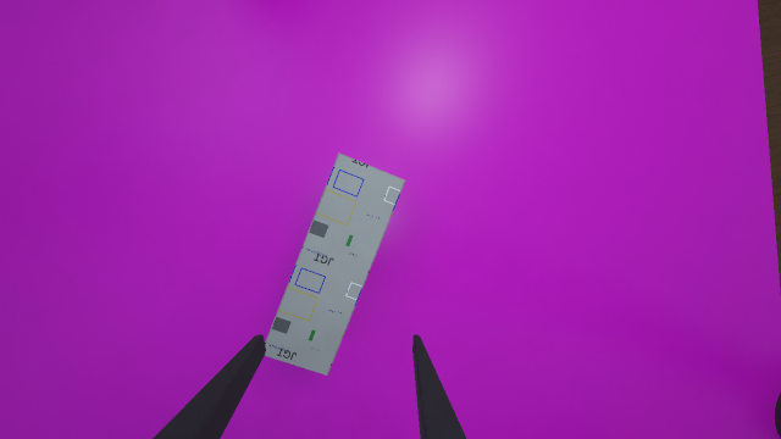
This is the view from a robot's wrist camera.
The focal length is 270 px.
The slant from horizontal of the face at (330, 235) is 0°.
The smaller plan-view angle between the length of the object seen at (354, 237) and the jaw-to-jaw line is 68°.
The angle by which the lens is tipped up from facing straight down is 7°.
